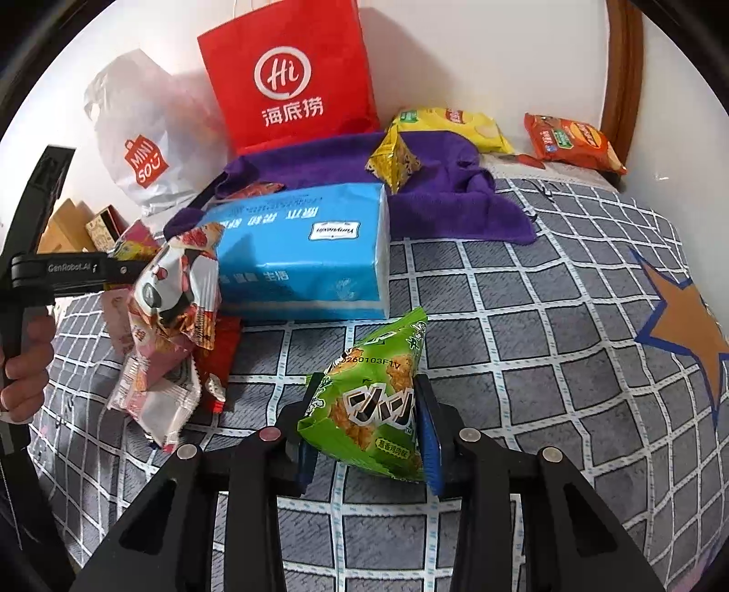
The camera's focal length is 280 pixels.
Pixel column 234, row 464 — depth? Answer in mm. 60 mm
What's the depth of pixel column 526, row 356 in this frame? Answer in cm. 14.9 cm
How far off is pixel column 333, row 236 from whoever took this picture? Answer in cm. 14.8 cm
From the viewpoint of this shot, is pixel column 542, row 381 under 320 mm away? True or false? True
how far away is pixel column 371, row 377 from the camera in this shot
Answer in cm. 9.3 cm
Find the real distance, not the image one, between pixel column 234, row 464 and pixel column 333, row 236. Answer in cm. 12.1 cm
